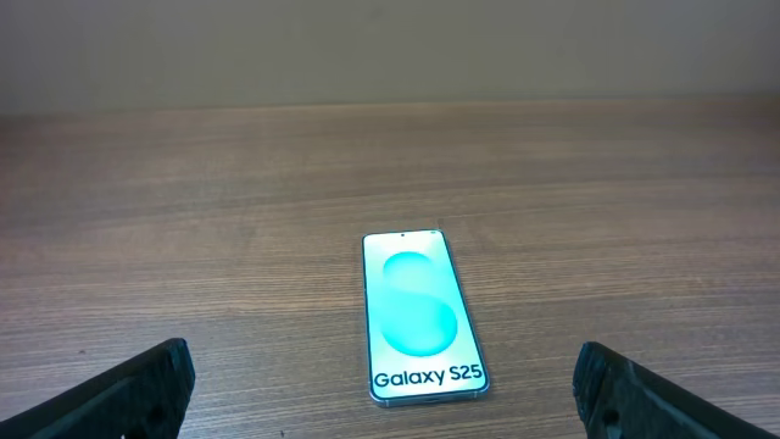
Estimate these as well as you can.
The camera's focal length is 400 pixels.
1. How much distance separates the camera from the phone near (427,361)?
Somewhere near 9.3 in.
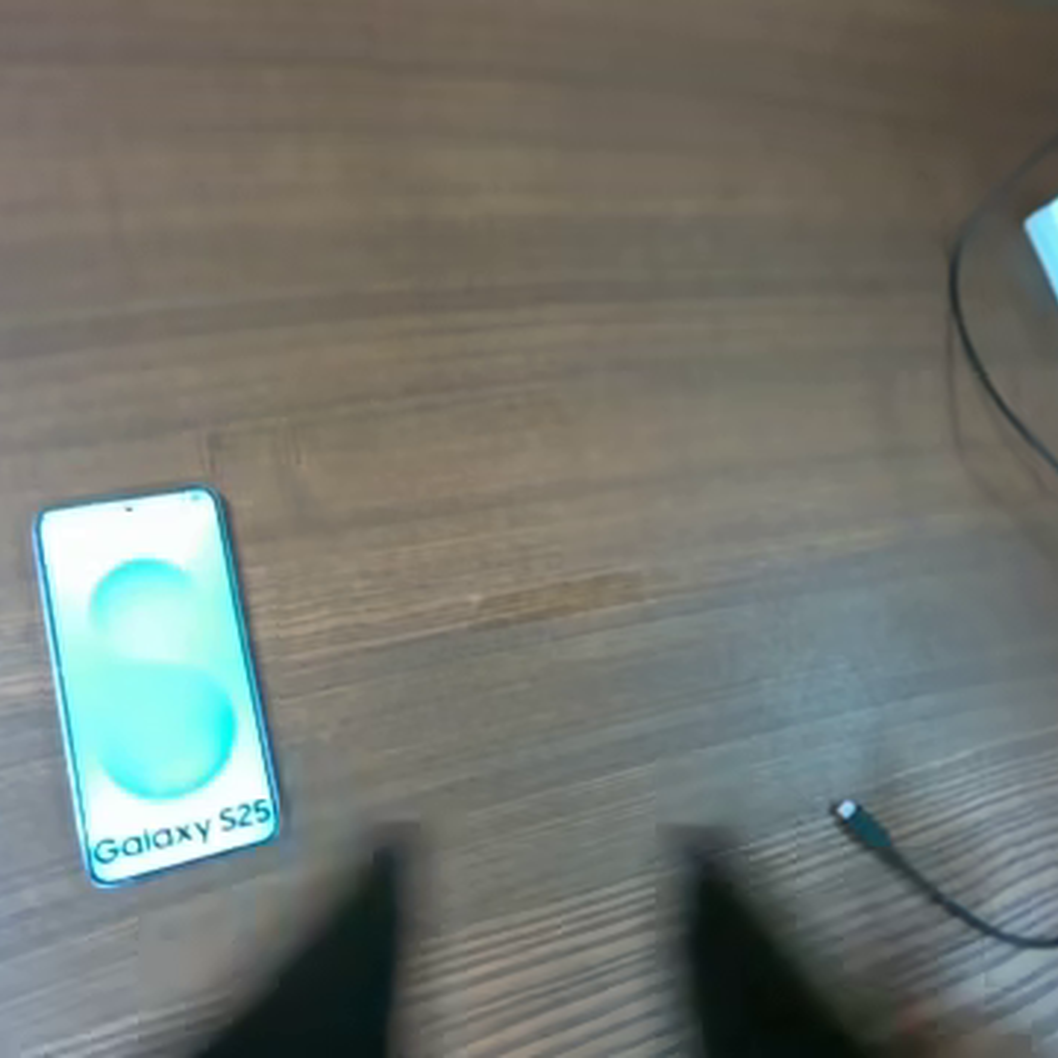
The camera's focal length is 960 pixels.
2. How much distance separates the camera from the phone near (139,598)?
Somewhere near 14.7 in.
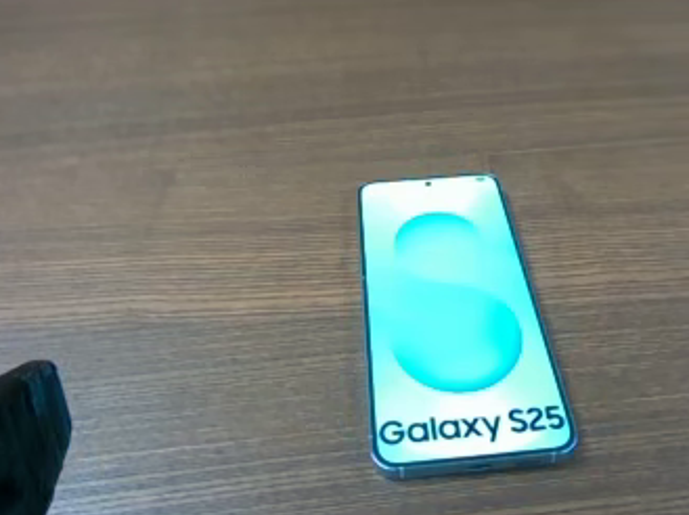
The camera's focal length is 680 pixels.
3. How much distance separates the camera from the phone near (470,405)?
Somewhere near 9.3 in.
